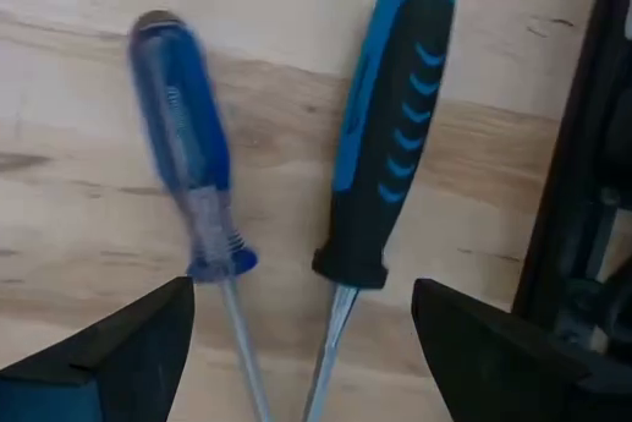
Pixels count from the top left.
In your own frame, how far and which ways do you need to move to touch the blue-handled screwdriver @ (165, 55)? I need it in m. Answer in JSON. Positive means right and up and forward. Answer: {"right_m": -0.049, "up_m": 0.063, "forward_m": 0.066}
